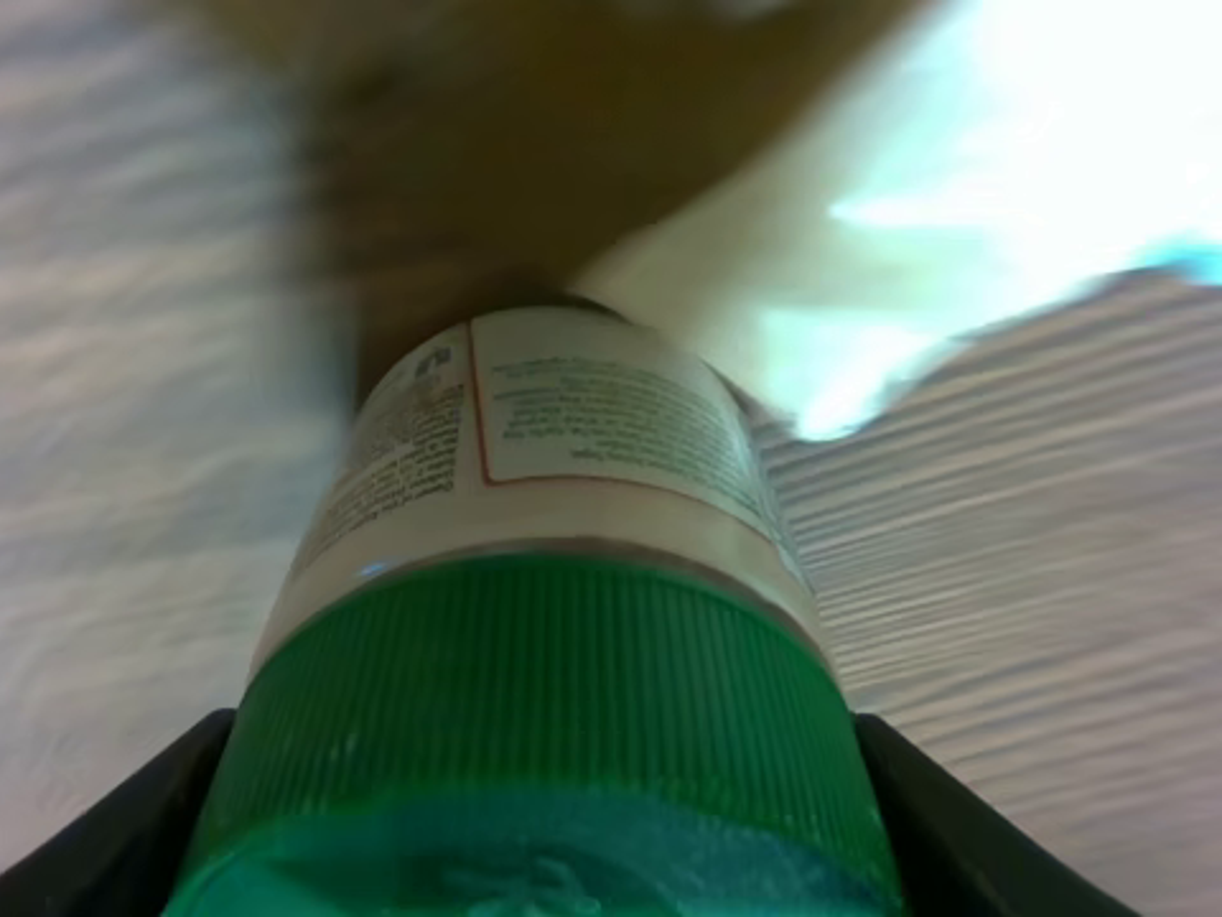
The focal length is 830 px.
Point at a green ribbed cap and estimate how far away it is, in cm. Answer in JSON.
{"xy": [543, 734], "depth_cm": 6.0}
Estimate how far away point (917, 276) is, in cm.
12.7
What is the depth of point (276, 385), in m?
0.131
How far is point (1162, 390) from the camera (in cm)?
14.1
